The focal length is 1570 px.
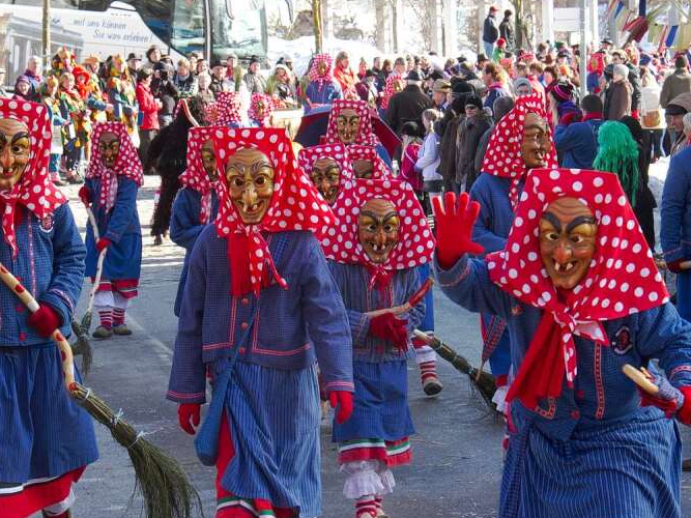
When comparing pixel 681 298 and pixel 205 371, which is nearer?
pixel 205 371

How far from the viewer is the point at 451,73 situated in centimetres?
2890

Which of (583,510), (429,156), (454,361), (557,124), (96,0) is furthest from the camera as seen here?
(96,0)

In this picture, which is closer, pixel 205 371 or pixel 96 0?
pixel 205 371

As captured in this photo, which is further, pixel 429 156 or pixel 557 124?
pixel 429 156

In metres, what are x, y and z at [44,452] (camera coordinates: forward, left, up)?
(6.31, 1.21, -0.77)

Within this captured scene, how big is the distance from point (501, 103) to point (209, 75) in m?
17.2

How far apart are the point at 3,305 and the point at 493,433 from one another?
3412 millimetres

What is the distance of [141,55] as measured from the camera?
39.9 meters

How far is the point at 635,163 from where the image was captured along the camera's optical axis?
1261cm

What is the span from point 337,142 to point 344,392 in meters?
5.21

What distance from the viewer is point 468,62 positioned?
27.2 meters

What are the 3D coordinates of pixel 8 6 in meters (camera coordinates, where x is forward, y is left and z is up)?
(39.68, 8.41, 6.30)

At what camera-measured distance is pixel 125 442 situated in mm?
6439

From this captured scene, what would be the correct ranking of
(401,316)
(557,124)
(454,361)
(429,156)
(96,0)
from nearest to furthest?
(401,316) → (454,361) → (557,124) → (429,156) → (96,0)

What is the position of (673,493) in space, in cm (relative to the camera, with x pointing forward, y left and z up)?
(478, -101, -72)

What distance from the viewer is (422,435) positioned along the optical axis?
8.77 metres

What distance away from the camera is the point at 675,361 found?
184 inches

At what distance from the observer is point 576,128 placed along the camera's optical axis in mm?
13267

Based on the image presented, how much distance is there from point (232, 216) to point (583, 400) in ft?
5.31

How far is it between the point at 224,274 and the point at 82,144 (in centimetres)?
2175

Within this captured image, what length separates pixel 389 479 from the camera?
6972 mm

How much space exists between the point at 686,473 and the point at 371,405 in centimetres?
177
